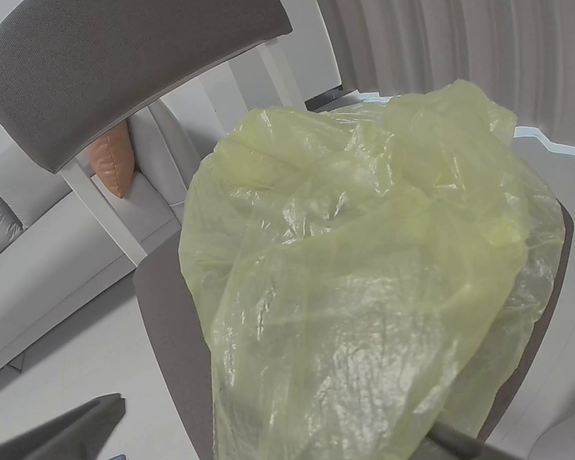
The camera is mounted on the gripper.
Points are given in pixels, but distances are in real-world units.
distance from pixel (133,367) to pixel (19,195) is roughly 100.4 cm
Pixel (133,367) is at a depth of 65.4 cm.
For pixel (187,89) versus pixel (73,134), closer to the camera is pixel (73,134).
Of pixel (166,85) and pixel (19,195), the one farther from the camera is pixel (19,195).
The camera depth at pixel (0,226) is 77.1 cm.
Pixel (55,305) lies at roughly 67.8 cm from the camera.
